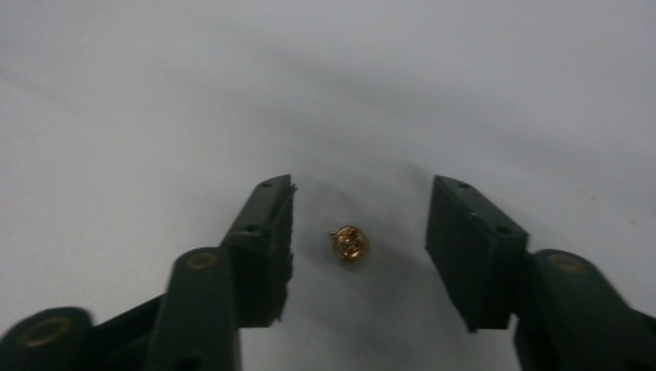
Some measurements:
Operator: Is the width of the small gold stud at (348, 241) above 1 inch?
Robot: no
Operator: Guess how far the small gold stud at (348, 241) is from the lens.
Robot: The estimated depth of the small gold stud at (348, 241) from the camera is 0.117 meters.
